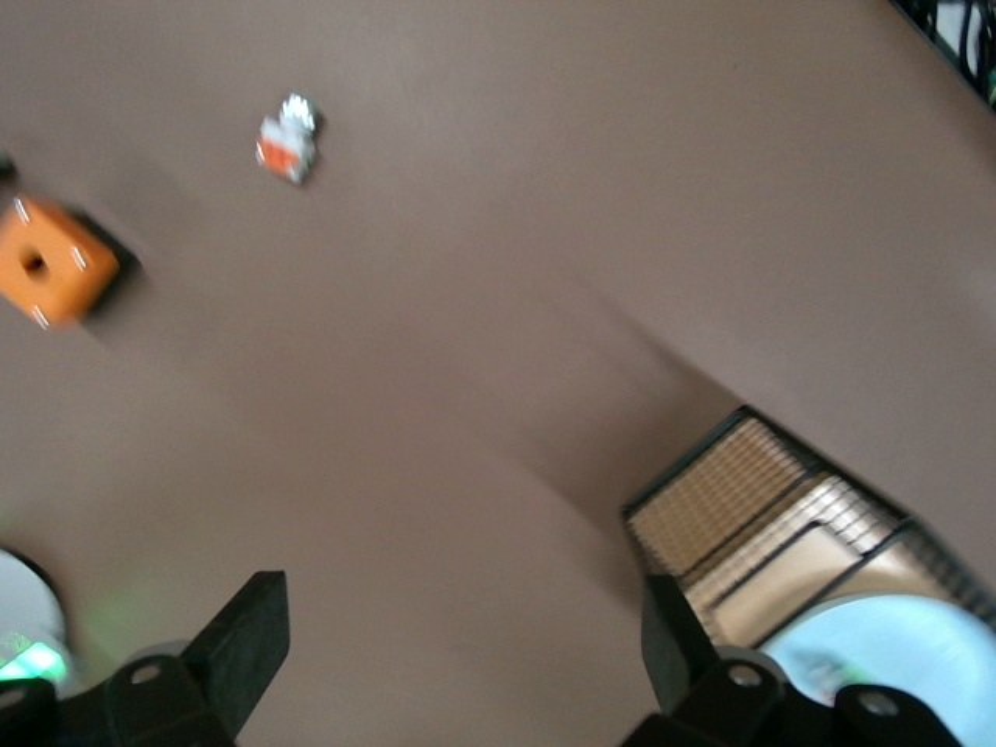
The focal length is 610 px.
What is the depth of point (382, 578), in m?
0.612
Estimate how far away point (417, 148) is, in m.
0.527
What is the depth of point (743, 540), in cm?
41.5
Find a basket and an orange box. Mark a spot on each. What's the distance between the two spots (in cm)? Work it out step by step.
Basket: at (732, 498), depth ~ 46.6 cm
Orange box: at (55, 270), depth ~ 50.1 cm
Gap across the image ~ 58.3 cm
Depth gap = 50.1 - 46.6 = 3.5 cm
Total distance = sqrt(gap across the image**2 + depth gap**2) = sqrt(58.3**2 + 3.5**2) = 58.4 cm
